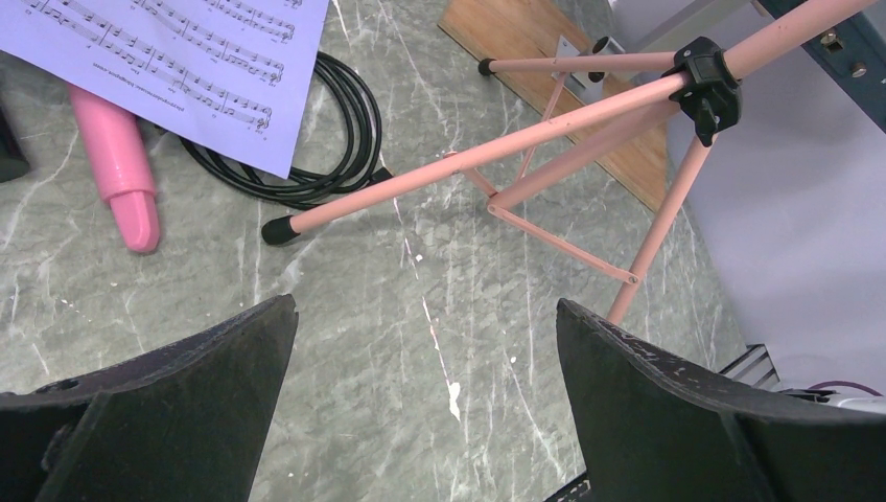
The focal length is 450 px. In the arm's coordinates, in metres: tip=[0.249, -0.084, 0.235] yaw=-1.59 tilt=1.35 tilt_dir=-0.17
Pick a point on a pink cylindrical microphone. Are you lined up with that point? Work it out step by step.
Pink cylindrical microphone: at (109, 131)
Going straight down, the gripper lands at: (263, 382)
Offset right in the picture ≈ -0.128 m
Offset up in the picture ≈ 0.141 m
Picture right, in the arm's axes = (cos(yaw), sin(yaw)) = (cos(-1.59), sin(-1.59)) = (-0.019, -1.000)
Picture up, in the arm's axes = (-sin(yaw), cos(yaw)) = (1.000, -0.019)
Move = offset right × picture right + offset up × picture up = -0.128 × (-0.019, -1.000) + 0.141 × (1.000, -0.019) = (0.143, 0.125) m
New position = tip + move = (0.249, -0.084) + (0.143, 0.125) = (0.392, 0.041) m
Distance to move = √(0.143² + 0.125²) = 0.190 m
Lined up (within 0.02 m)? 0.190 ≥ 0.02, so no
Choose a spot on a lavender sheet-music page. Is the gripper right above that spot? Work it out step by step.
Lavender sheet-music page: at (201, 63)
Going straight down, the gripper lands at: (263, 382)
Offset right in the picture ≈ -0.090 m
Offset up in the picture ≈ 0.222 m
Picture right, in the arm's axes = (cos(yaw), sin(yaw)) = (cos(-1.59), sin(-1.59)) = (-0.019, -1.000)
Picture up, in the arm's axes = (-sin(yaw), cos(yaw)) = (1.000, -0.019)
Move = offset right × picture right + offset up × picture up = -0.090 × (-0.019, -1.000) + 0.222 × (1.000, -0.019) = (0.224, 0.086) m
New position = tip + move = (0.249, -0.084) + (0.224, 0.086) = (0.473, 0.002) m
Distance to move = √(0.224² + 0.086²) = 0.240 m
Lined up (within 0.02 m)? 0.240 ≥ 0.02, so no
